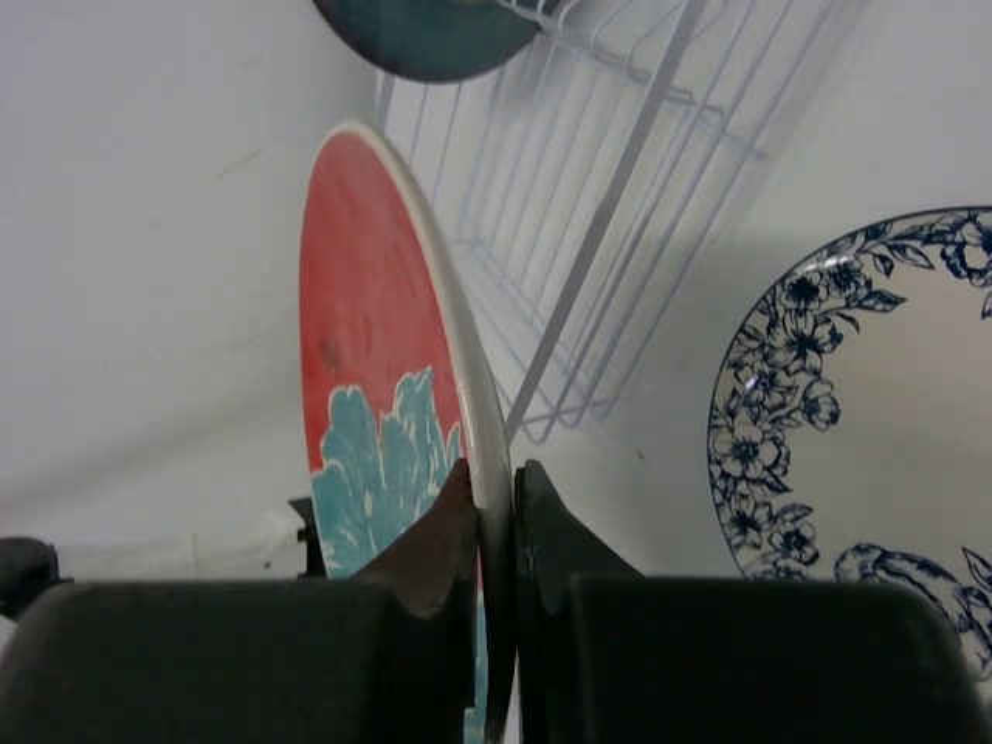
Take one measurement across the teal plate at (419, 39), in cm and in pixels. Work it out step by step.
Real span ~ 12.7 cm
Opposite edges: (344, 41), (529, 41)
Span in pixels = 529 - 344 = 185 px
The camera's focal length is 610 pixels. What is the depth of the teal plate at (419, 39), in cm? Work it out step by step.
Depth = focal length * real span / span in pixels = 610 * 12.7 / 185 = 41.9 cm
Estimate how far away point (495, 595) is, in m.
0.105
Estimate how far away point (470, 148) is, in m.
0.601
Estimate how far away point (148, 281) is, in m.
0.818
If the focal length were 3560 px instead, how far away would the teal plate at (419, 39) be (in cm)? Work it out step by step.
Depth = focal length * real span / span in pixels = 3560 * 12.7 / 185 = 244.4 cm
